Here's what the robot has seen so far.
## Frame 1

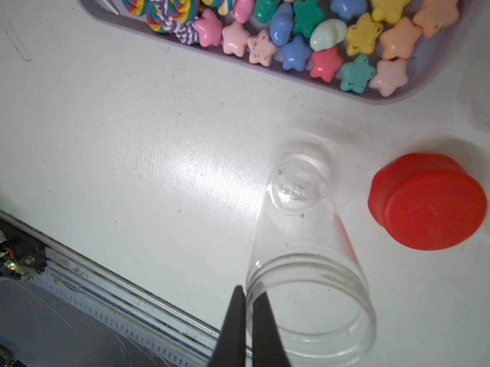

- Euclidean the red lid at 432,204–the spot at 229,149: 17cm
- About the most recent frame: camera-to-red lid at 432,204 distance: 15cm
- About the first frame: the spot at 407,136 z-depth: 17cm
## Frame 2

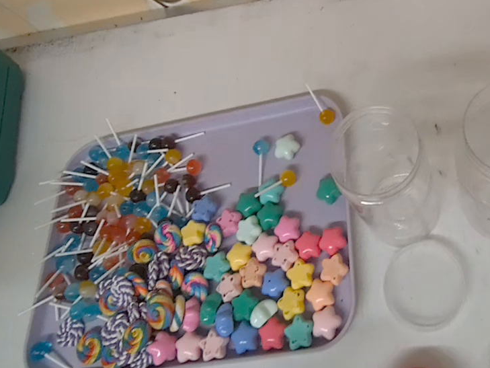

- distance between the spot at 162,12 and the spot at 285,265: 38cm
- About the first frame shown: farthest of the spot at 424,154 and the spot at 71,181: the spot at 71,181
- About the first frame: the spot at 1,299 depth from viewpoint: 46cm
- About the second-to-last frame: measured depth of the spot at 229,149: 21cm
